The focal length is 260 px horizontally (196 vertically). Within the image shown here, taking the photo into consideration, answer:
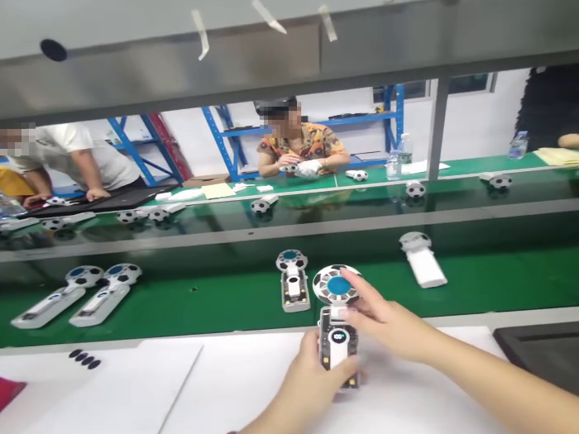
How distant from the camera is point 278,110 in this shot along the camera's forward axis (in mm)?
1267

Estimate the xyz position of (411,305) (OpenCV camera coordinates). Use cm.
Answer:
(22.5, 21.6, 44.4)

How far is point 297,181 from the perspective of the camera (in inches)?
53.94

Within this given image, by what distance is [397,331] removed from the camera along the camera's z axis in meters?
0.24

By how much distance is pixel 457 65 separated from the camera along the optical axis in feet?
2.54

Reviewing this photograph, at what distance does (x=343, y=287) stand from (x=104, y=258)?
224.1cm

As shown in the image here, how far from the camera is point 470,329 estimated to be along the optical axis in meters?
0.32

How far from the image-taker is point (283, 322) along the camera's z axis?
0.62 m

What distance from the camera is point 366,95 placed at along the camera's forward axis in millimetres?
2959

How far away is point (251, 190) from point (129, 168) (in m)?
1.22

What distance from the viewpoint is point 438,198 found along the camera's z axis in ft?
3.52

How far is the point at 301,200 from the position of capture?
1323mm

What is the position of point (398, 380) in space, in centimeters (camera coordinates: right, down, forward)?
(13.0, 26.4, 28.6)

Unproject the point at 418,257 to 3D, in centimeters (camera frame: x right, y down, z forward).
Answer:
(24.6, 10.2, 46.2)

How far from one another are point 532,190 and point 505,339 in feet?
5.46
